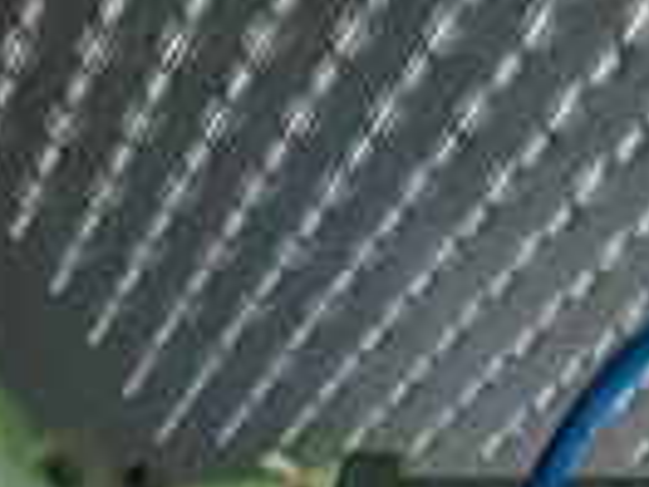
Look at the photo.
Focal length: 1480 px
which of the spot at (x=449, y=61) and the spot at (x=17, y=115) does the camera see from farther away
spot at (x=17, y=115)
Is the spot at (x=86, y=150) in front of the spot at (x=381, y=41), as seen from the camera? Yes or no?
no
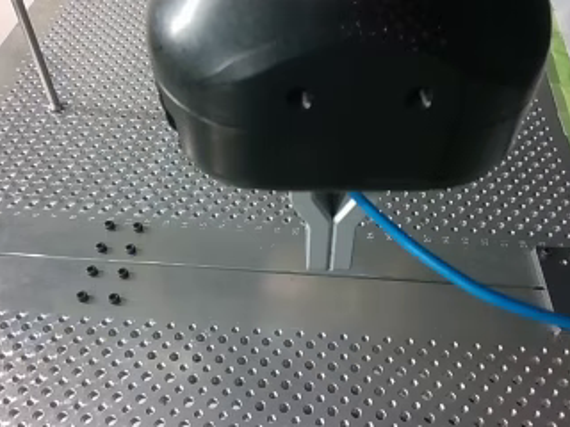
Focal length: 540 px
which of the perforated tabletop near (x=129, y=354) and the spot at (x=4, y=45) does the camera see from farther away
spot at (x=4, y=45)
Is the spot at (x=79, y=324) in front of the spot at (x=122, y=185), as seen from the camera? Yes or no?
yes
